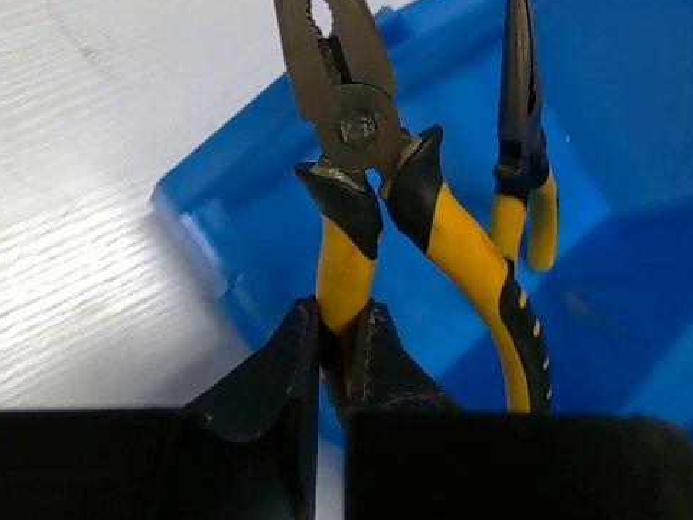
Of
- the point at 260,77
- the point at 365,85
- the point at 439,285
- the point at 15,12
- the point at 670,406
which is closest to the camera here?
the point at 365,85

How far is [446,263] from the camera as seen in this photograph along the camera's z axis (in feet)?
0.431

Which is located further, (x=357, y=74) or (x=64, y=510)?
(x=357, y=74)

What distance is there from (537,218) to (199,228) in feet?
0.536

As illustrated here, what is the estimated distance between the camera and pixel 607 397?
18.7cm

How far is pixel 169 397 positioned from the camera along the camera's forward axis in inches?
8.86

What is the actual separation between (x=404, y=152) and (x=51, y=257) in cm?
15.6

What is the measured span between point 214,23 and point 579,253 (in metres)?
0.222

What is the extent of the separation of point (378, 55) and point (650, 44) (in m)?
0.210

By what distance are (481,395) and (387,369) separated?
0.556ft

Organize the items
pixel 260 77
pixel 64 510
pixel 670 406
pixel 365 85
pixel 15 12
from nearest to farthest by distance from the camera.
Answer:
pixel 64 510, pixel 365 85, pixel 670 406, pixel 15 12, pixel 260 77

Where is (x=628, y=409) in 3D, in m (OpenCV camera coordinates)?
(0.090, 0.047, 0.176)

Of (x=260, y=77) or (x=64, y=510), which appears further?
(x=260, y=77)

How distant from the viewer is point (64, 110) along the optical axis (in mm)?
222

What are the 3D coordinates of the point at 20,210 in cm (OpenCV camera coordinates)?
(-12.0, -1.8, 21.2)

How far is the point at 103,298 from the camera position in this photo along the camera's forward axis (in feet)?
0.721

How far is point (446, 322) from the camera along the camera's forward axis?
0.278m

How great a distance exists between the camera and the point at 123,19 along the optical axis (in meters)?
0.235

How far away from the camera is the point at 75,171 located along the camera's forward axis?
22.1 centimetres

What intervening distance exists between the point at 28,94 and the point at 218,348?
0.122m

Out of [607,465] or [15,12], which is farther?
[15,12]

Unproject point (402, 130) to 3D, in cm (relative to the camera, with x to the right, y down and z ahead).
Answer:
(1.2, -2.8, 12.1)

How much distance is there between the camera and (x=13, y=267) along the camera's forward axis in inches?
8.22
